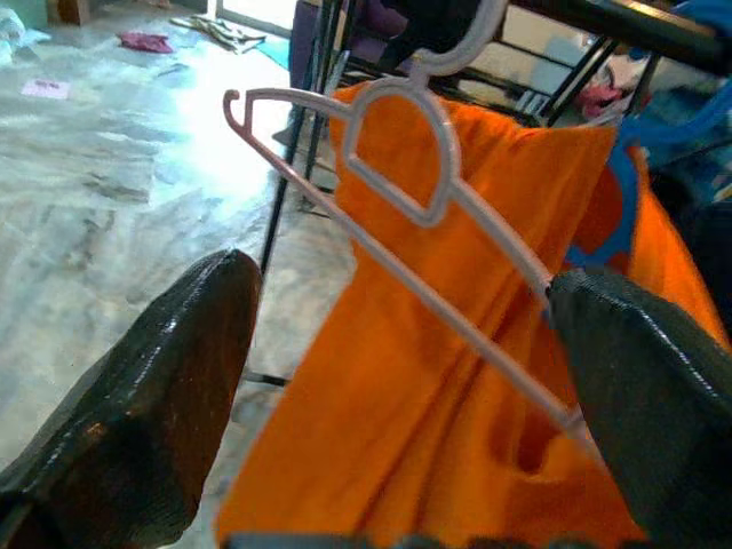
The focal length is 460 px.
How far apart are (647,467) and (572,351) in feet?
0.087

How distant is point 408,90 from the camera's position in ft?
0.794

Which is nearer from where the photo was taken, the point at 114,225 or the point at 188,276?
the point at 188,276

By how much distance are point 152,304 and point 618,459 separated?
3.30 inches

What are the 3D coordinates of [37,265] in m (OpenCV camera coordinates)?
(-0.715, -0.008, 1.014)

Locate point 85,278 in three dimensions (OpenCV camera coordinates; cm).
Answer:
(-61.8, 2.0, 102.7)

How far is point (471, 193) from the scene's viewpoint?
0.251 metres

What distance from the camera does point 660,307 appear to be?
3.00 inches

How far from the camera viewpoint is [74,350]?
902 millimetres

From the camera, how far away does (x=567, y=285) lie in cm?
9.7

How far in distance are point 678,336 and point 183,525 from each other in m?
0.080

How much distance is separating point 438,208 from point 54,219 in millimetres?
1182

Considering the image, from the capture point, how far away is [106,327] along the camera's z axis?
3.130 feet

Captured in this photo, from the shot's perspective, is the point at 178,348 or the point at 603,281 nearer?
the point at 178,348

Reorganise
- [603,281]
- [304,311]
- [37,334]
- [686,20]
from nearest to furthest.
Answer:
[603,281]
[686,20]
[37,334]
[304,311]

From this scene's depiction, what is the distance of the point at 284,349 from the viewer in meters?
1.038

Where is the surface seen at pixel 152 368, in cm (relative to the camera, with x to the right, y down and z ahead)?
(-2.8, 1.3, 6.2)

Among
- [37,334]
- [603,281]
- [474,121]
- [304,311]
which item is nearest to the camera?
[603,281]

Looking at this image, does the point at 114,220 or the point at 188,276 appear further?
the point at 114,220

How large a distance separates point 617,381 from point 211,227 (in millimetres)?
1278

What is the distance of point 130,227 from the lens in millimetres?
1179

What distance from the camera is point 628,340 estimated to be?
2.97 inches
